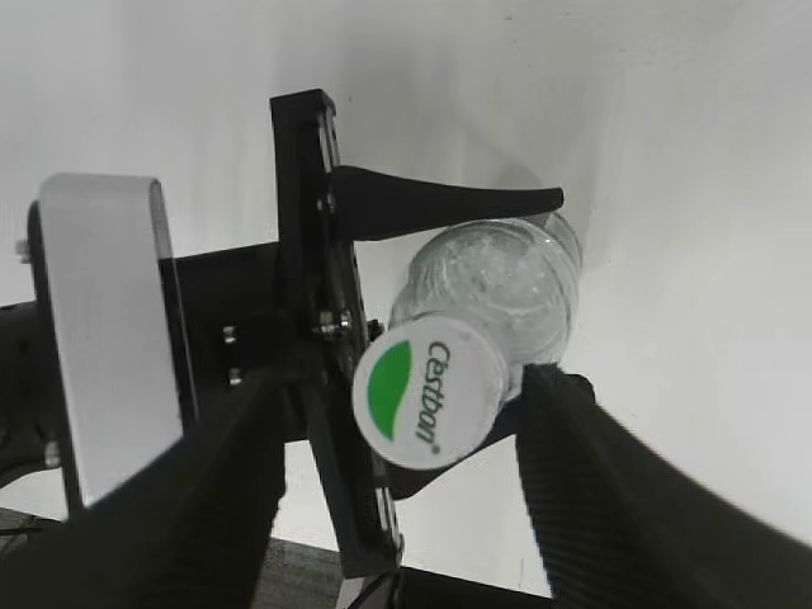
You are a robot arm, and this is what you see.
Operator: how far forward along the gripper's pointing direction is the cap at (x=425, y=395) relative to the finger tips
Robot: 1.4 centimeters
